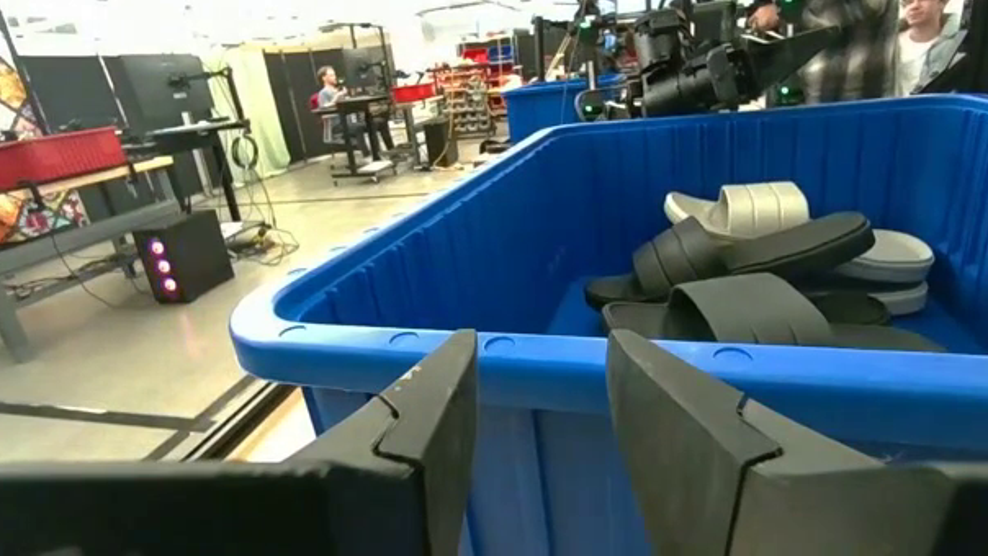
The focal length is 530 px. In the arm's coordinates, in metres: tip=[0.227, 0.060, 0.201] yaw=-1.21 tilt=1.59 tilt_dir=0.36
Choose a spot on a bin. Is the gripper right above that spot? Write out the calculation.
Bin: pixel (480, 264)
Going straight down, the gripper lands at: (563, 462)
Gap right in the picture ≈ -0.043 m
Gap up in the picture ≈ 0.322 m
Picture right, in the arm's axes = (cos(yaw), sin(yaw)) = (cos(-1.21), sin(-1.21)) = (0.353, -0.936)
Picture up, in the arm's axes = (-sin(yaw), cos(yaw)) = (0.936, 0.353)
Move = gap right · picture right + gap up · picture up = -0.043 · (0.353, -0.936) + 0.322 · (0.936, 0.353) = (0.286, 0.154) m
Goal = tip + move = (0.227, 0.060) + (0.286, 0.154) = (0.513, 0.214) m
Distance to move = √(0.286² + 0.154²) = 0.325 m
Lined up (within 0.02 m)? 0.325 ≥ 0.02, so no
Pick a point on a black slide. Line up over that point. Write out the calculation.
Black slide: pixel (681, 259)
Going straight down, the gripper lands at: (563, 462)
Gap right in the picture ≈ 0.133 m
Gap up in the picture ≈ 0.354 m
Picture right, in the arm's axes = (cos(yaw), sin(yaw)) = (cos(-1.21), sin(-1.21)) = (0.353, -0.936)
Picture up, in the arm's axes = (-sin(yaw), cos(yaw)) = (0.936, 0.353)
Move = gap right · picture right + gap up · picture up = 0.133 · (0.353, -0.936) + 0.354 · (0.936, 0.353) = (0.378, 0.000) m
Goal = tip + move = (0.227, 0.060) + (0.378, 0.000) = (0.605, 0.060) m
Distance to move = √(0.378² + 0.000²) = 0.378 m
Lined up before the move (within 0.02 m)? 0.378 ≥ 0.02, so no
